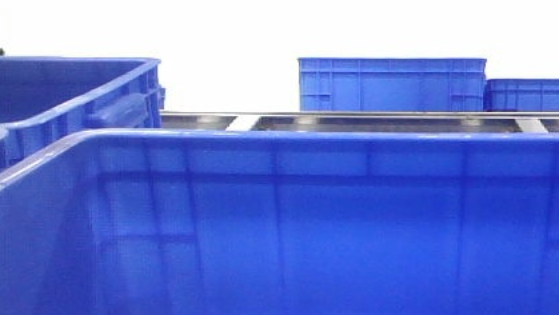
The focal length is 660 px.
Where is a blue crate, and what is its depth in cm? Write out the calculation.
Position in the image: (335, 84)
Opposite edges: (300, 84), (483, 84)
Apparent size = 483 - 300 = 183 px
True size ~ 42.2 cm
Depth = focal length * true size / apparent size = 660 * 42.2 / 183 = 152.2 cm
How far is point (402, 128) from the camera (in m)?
1.16
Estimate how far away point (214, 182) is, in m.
0.49
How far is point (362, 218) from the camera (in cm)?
49.6
